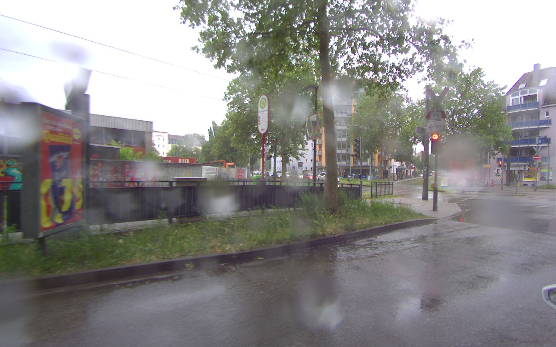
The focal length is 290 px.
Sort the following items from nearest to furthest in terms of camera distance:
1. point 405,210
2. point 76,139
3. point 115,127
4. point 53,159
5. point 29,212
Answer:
point 29,212, point 53,159, point 76,139, point 405,210, point 115,127

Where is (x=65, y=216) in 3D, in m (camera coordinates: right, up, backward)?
(-3.67, -0.67, -4.89)

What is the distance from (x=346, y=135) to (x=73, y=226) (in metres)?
57.5

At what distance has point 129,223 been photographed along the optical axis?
20.7 ft

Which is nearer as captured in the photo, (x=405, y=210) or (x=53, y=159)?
(x=53, y=159)

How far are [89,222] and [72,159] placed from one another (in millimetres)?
1349

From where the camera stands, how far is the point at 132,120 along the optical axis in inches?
839

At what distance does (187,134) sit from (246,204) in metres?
58.2

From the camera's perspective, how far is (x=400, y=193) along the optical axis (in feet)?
66.0

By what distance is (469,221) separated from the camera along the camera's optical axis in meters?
8.78

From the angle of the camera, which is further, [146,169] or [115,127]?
[115,127]

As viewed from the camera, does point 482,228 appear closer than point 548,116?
Yes

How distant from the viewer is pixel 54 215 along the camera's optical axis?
15.0 ft

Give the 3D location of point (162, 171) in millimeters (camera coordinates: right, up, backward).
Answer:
(-7315, 256, -17776)

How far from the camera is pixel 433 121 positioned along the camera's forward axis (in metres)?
12.0

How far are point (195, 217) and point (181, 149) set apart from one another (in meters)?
58.2

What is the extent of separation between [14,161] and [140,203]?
988 cm

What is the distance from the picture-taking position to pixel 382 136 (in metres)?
52.3

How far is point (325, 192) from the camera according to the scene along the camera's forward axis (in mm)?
8389

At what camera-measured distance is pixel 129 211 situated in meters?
6.36

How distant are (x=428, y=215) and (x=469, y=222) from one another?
122cm

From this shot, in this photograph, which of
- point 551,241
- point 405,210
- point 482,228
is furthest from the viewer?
point 405,210

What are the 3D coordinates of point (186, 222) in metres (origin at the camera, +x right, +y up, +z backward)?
(-2.27, -1.09, -6.90)
